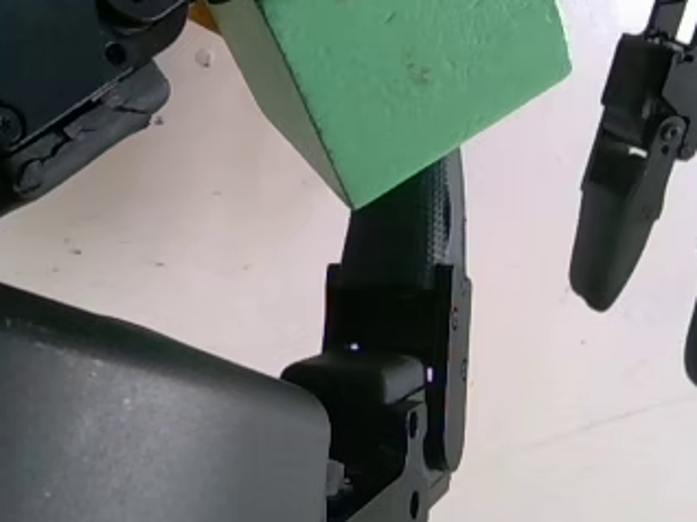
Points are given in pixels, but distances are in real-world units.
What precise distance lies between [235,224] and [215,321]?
4.3 centimetres

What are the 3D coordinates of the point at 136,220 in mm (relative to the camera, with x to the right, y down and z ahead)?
(-75, -14, 298)

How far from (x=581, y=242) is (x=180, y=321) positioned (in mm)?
149

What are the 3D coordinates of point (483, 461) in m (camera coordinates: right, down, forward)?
(0.068, 0.102, 0.461)

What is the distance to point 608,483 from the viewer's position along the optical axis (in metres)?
0.527

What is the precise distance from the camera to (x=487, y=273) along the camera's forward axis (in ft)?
1.274

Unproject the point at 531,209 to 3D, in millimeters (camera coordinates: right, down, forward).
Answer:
(78, -23, 380)

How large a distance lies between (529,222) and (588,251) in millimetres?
97

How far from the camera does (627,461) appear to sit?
1.718ft

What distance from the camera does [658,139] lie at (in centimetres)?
26.7

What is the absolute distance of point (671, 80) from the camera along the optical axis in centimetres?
26.2

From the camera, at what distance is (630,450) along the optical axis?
51.8 centimetres

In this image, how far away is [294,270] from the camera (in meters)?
0.341

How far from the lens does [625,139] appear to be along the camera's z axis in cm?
27.3

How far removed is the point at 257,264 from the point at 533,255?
13.3cm

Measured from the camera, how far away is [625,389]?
483mm
